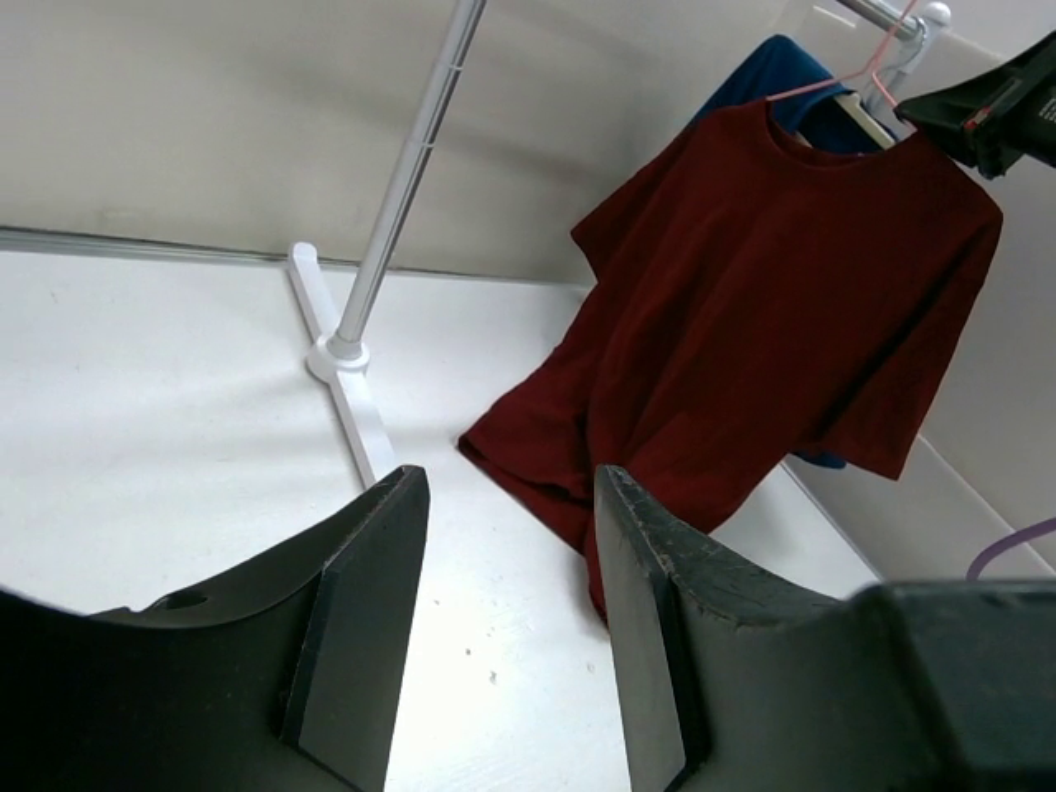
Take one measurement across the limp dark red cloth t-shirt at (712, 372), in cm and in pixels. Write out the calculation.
Real span ≈ 47.6 cm
Edges: (543, 521), (951, 163)
Apparent span = √((951 - 543)² + (521 - 163)²) = 543 px
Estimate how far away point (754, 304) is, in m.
0.635
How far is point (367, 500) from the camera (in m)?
0.118
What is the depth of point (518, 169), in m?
0.866
